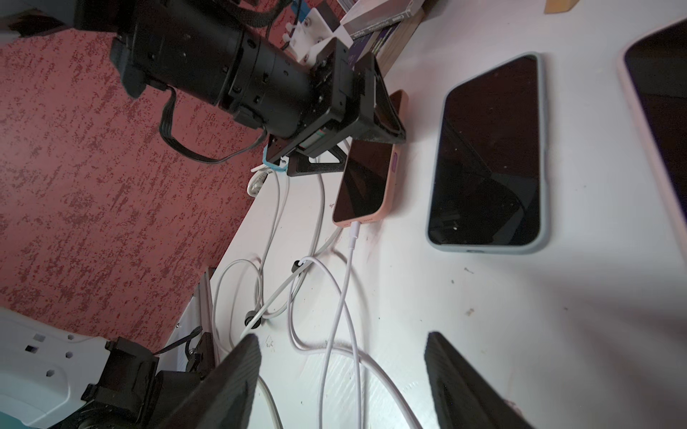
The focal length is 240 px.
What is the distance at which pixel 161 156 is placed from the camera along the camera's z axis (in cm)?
50.9

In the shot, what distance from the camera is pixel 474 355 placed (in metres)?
0.140

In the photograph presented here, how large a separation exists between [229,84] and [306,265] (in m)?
0.191

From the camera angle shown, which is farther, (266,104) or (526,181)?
(266,104)

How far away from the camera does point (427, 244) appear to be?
18.9 cm

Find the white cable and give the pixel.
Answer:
(350,260)

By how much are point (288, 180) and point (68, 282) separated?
505mm

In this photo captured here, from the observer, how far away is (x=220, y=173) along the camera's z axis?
1.888 ft

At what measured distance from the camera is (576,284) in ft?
0.396

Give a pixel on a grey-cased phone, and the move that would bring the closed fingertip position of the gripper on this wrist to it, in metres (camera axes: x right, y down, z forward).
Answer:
(490, 155), offset (0.107, -0.088, 0.077)

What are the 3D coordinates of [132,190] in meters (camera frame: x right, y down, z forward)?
(-0.431, -0.041, 0.501)

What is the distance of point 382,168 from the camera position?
0.786ft

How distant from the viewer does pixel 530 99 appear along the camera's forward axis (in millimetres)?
166

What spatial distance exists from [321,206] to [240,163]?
36.4 centimetres

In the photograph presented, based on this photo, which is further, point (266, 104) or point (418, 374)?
point (266, 104)

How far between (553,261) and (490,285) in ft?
0.110

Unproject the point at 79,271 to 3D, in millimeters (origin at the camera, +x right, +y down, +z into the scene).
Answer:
(-537, 116, 498)

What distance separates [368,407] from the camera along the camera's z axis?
0.571 feet

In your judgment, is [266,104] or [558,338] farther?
[266,104]
